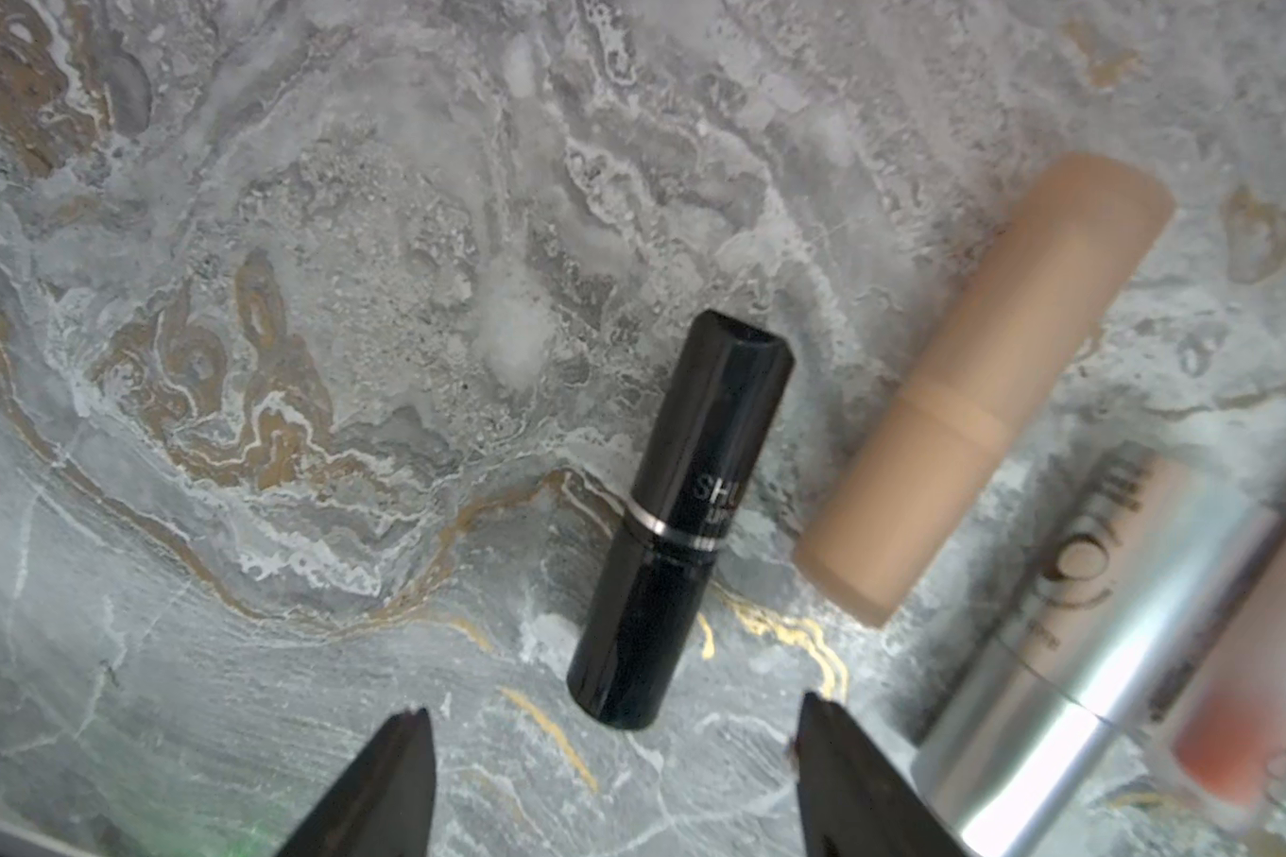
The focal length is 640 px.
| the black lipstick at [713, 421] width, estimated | 2 centimetres |
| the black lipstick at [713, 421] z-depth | 11 centimetres |
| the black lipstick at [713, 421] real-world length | 8 centimetres |
